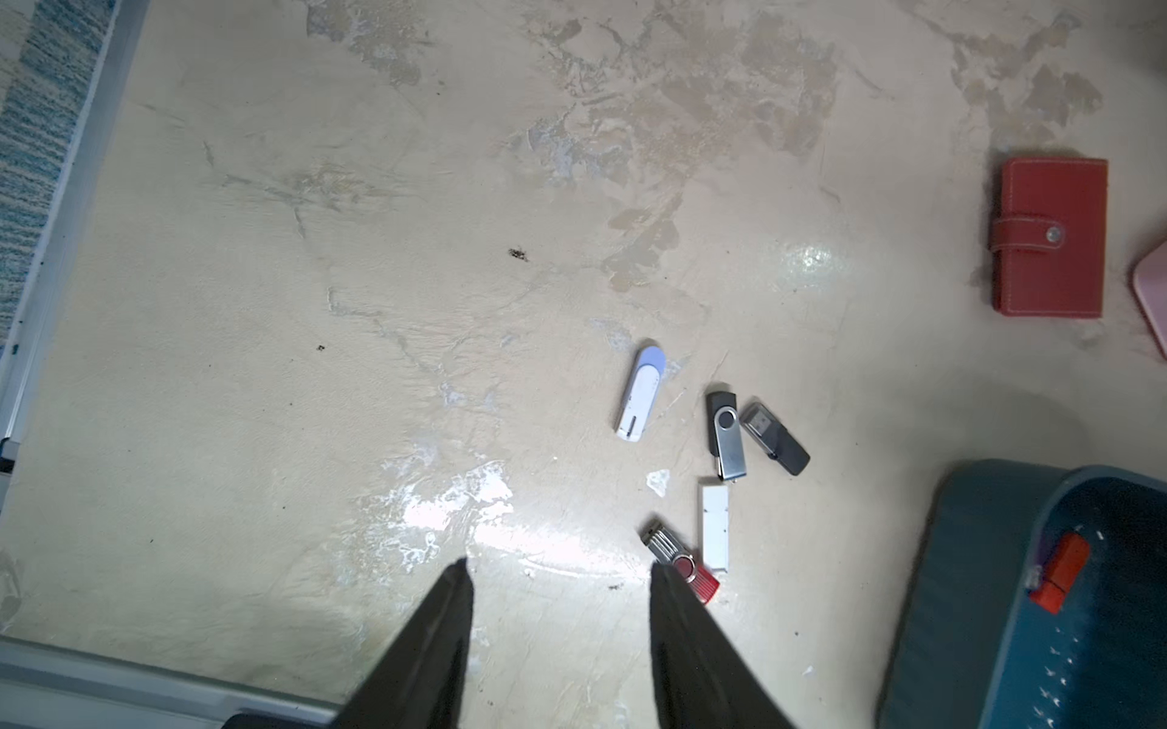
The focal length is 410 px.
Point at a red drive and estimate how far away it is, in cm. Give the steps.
Location: (670, 548)
Edges: (647, 528), (714, 595)
Size in the image = √((714 - 647)² + (595 - 528)²) = 95 px
Real size ≈ 6.0 cm
Distance from the camera = focal length · real size / size in the image = 410 · 6.0 / 95 = 25.9 cm
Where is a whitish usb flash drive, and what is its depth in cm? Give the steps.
Location: (650, 360)
Edges: (626, 439), (656, 346)
Size in the image = √((656 - 626)² + (439 - 346)²) = 98 px
Real size ≈ 6.1 cm
Distance from the camera = focal length · real size / size in the image = 410 · 6.1 / 98 = 25.5 cm
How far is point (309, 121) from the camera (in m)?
0.249
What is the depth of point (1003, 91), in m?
0.302
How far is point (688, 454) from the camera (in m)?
0.277
